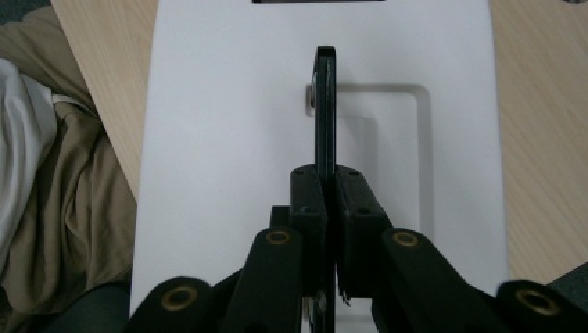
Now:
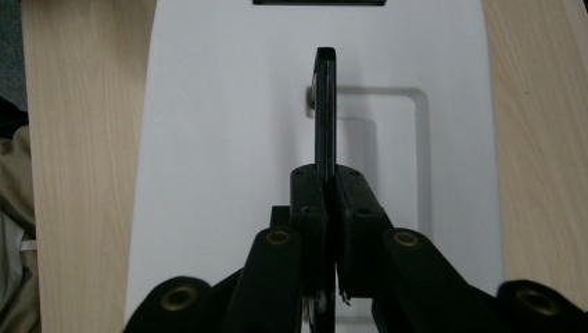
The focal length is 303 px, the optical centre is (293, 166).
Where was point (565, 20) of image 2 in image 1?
out of view
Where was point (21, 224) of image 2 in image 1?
[45, 85]
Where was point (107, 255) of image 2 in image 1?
[137, 34]
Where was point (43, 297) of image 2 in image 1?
[90, 82]
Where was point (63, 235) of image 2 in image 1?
[91, 29]
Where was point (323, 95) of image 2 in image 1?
moved
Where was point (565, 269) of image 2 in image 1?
out of view
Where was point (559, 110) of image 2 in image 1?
out of view
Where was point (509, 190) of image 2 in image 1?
out of view
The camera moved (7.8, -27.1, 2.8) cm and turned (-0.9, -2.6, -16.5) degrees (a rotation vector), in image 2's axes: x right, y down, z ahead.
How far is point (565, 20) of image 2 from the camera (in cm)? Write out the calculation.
Same point in image 1: out of view, so can't triangulate
Depth ≈ 31.9 cm
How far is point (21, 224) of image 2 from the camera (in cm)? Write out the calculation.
Same point in image 1: (45, 85)
Lens distortion: small
With the camera's turn undone = (45, 85) rotated by (0.9, 2.6, 16.5) degrees = (98, 19)
Parallax in y = 19 − 224 = -205 px
Pixels from centre = 19 − 166 = -147 px
Depth = (focal length × move down − pixels from centre × move ahead) ÷ parallax = (303 × (-27.1) − (-147) × 2.8) ÷ (-205) = (-8211.3 − (-411.6)) ÷ (-205) = -7799.7 ÷ (-205) = 38.0 cm
